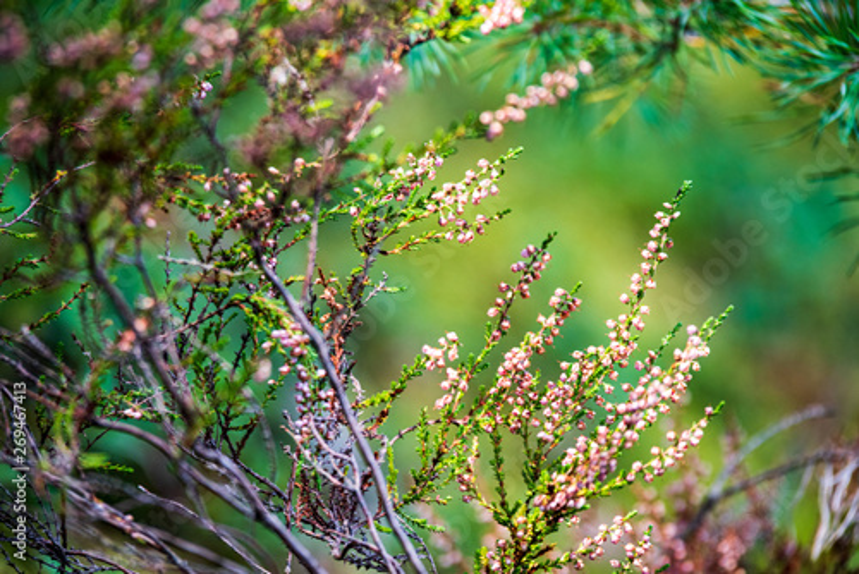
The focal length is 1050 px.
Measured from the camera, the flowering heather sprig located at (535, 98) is 34.9 centimetres away.
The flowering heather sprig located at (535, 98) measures 0.7 centimetres across.
